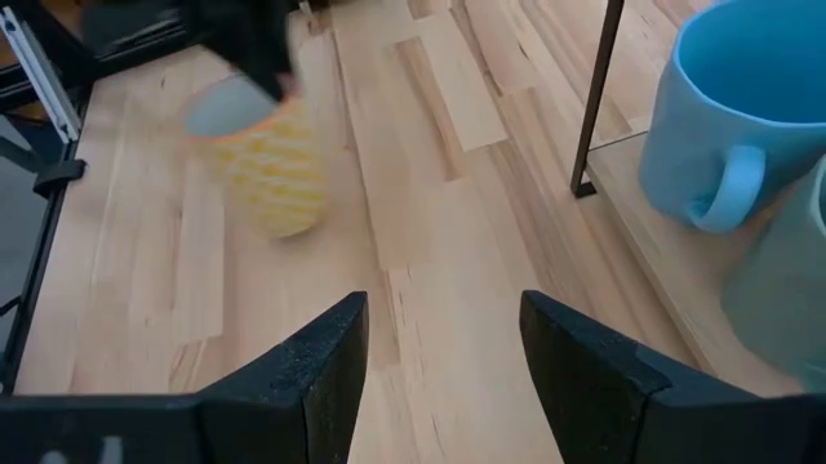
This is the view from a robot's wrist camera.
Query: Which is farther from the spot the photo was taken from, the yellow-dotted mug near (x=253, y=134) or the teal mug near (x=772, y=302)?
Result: The yellow-dotted mug is further away.
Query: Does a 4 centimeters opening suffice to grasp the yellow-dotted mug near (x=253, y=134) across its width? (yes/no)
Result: no
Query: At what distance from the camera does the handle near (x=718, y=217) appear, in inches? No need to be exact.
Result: Somewhere near 7 inches.
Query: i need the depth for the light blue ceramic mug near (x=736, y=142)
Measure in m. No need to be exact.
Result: Looks like 0.18 meters.
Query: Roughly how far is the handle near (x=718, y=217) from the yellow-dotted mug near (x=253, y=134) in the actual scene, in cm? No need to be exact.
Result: Estimated: 26 centimeters.
